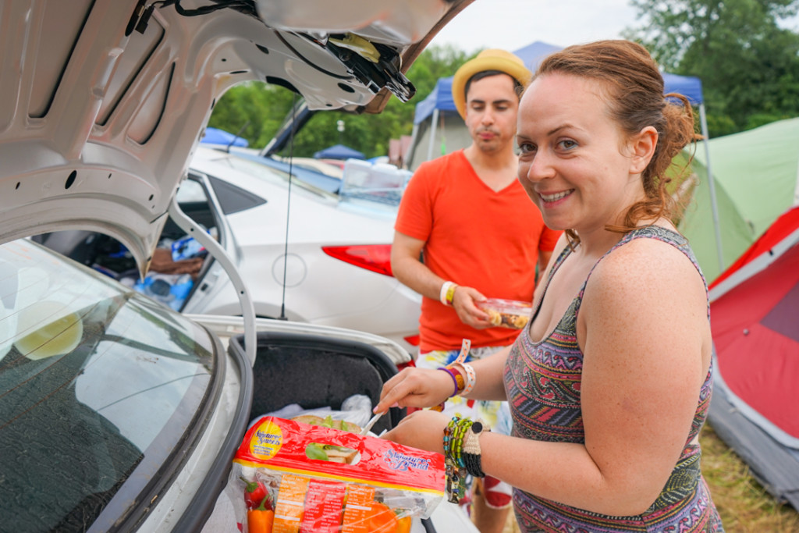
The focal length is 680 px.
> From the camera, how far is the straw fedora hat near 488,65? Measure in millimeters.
About 2218 mm
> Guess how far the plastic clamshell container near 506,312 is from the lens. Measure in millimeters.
About 2084 mm
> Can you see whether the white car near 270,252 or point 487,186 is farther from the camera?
The white car near 270,252
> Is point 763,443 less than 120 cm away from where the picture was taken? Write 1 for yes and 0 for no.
0
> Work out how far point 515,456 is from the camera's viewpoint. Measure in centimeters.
About 129.7 cm
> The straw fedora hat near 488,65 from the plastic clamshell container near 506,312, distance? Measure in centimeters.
About 80.8 cm
